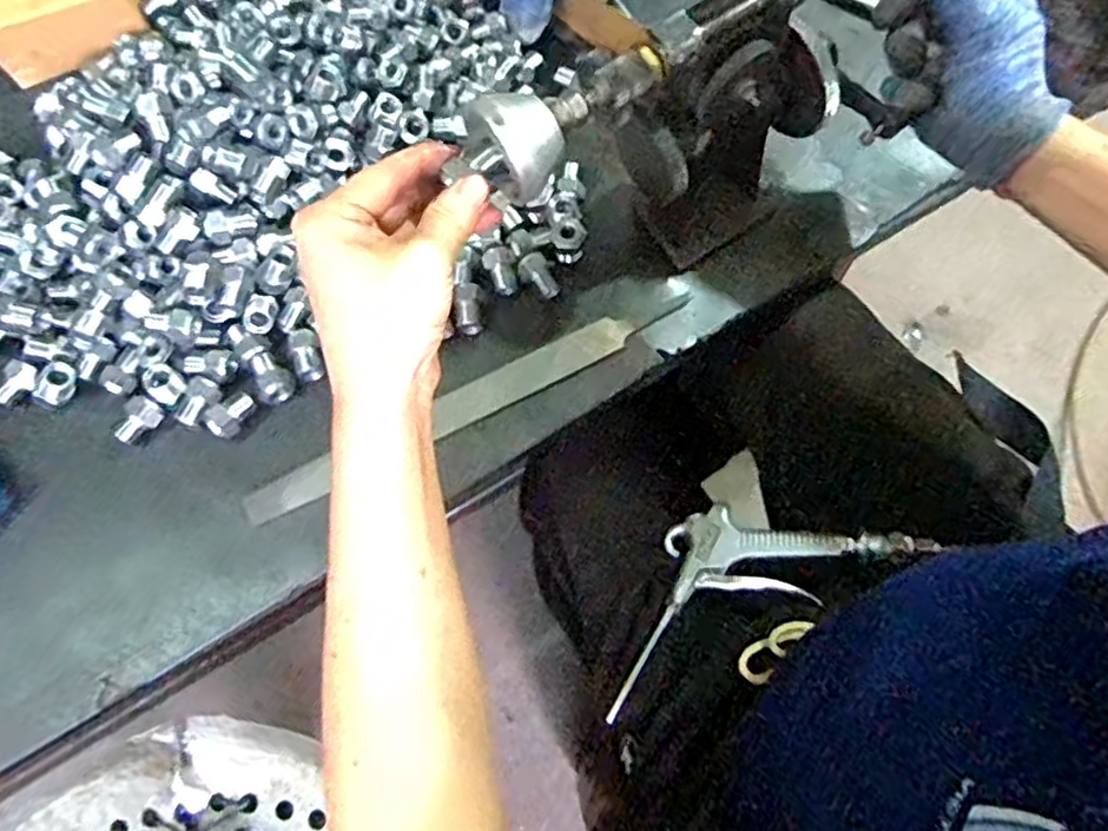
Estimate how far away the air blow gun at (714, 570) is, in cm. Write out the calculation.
Edges: (605, 723), (937, 543)
Real size ≈ 26.6 cm
Size in the image = sqrt((937 - 605)^2 + (723 - 543)^2) = 378 px
Focal length ≈ 740 px
Depth = focal length * real size / size in the image = 740 * 26.6 / 378 = 52.1 cm
